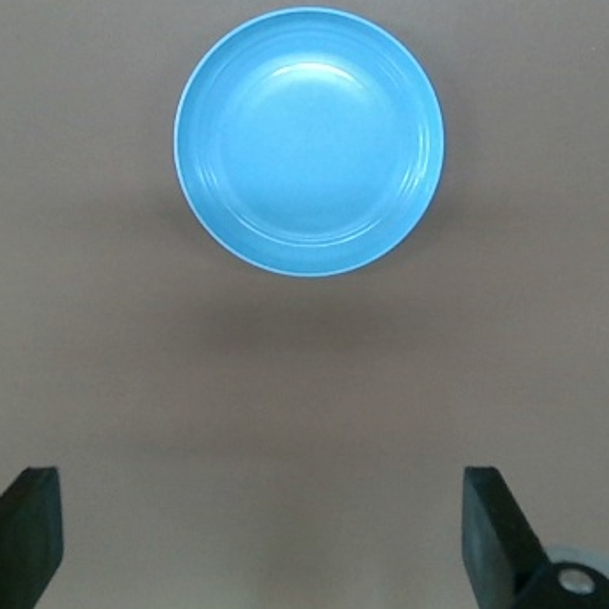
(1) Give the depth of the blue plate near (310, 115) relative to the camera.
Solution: 51.5 centimeters.
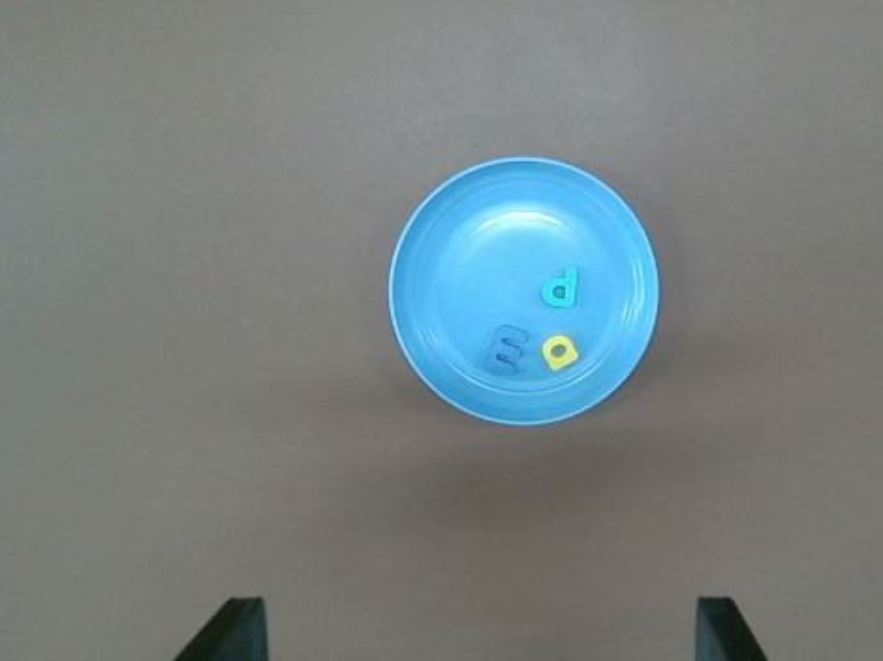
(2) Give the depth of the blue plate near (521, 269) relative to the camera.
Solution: 55.2 centimeters.
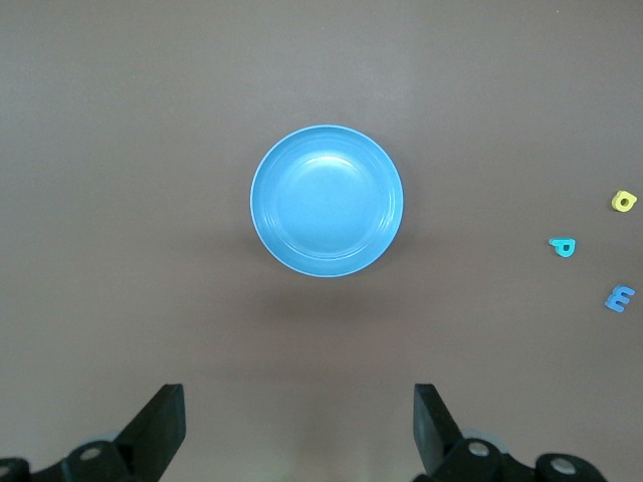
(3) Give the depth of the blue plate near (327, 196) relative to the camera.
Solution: 52.1 centimeters.
